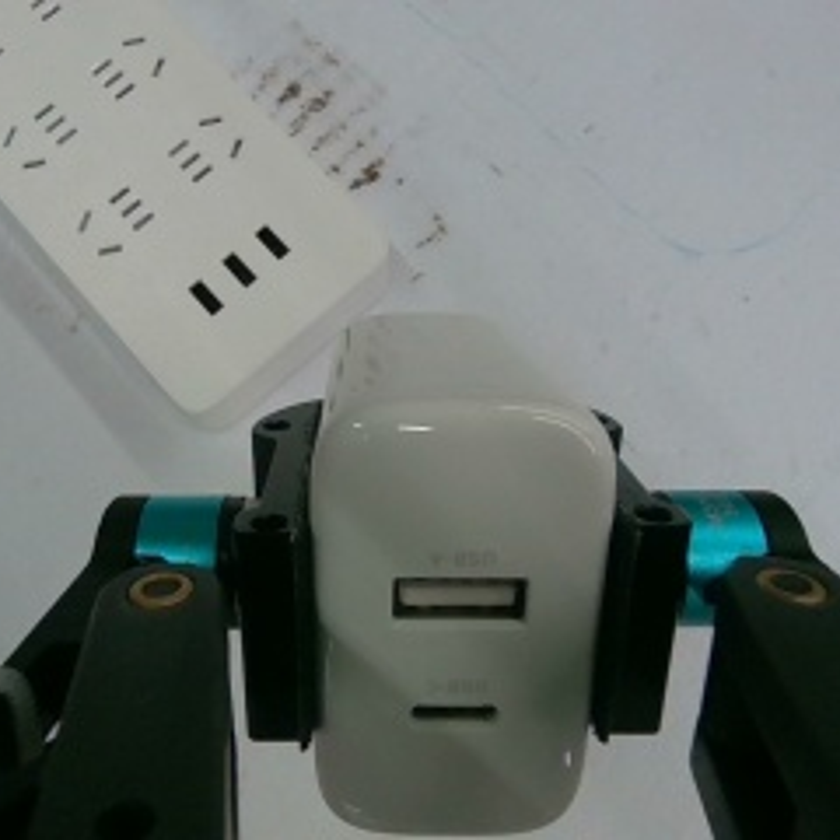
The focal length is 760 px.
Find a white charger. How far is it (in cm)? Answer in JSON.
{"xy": [467, 463], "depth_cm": 7.4}
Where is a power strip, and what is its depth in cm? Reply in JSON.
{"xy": [211, 246], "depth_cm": 24.5}
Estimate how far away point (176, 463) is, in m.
0.261
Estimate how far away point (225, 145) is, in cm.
25.2
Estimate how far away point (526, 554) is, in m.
0.077
